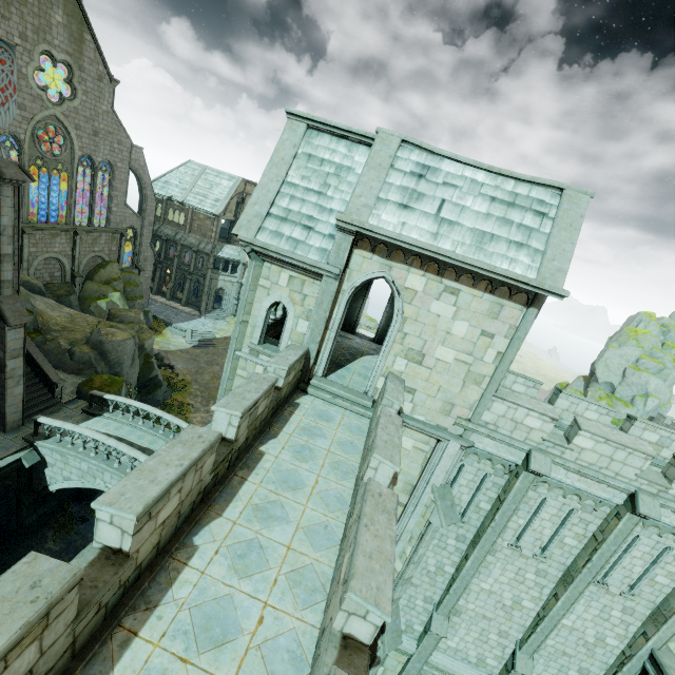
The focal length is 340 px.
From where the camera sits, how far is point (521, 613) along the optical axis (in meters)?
13.2

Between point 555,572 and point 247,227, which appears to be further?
point 555,572

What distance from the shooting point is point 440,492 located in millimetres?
12141

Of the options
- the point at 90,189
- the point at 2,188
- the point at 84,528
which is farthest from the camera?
the point at 90,189

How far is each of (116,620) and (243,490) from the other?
9.40 feet

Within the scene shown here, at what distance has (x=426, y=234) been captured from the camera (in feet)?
32.5

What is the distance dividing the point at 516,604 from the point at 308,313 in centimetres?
1387

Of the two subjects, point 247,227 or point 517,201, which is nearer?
point 517,201

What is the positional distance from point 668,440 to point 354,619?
52.6 ft

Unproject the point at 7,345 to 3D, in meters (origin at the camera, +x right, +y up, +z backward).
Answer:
(-15.14, -0.36, -15.50)

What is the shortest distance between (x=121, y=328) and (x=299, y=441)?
80.0 feet

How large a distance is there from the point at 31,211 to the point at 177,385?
25.7 meters

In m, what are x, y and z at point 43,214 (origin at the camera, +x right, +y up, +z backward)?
(-32.39, 13.55, -37.22)

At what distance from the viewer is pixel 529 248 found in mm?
9703

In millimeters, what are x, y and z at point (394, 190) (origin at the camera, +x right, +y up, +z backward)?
(1746, 4468, -10250)

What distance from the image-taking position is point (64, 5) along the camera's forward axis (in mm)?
26641

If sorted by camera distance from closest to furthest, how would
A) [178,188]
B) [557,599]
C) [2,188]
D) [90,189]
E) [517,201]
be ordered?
[517,201] < [557,599] < [2,188] < [90,189] < [178,188]

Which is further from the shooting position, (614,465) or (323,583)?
(614,465)

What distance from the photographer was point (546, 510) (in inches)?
475

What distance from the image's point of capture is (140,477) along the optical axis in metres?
4.94

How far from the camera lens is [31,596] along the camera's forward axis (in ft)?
10.8

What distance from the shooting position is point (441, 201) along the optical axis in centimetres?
1011

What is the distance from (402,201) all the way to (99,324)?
2684cm
